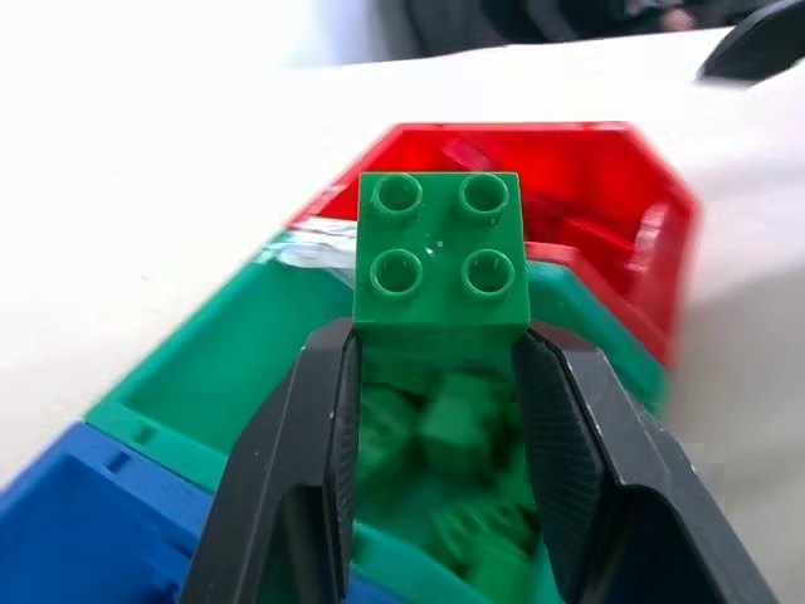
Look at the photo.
Find the depth of the green block at 440,263.
Answer: 9.0 centimeters
Can the hand, opened 1 centimeter, get around the green block at 440,263? Return a boolean.
Answer: False
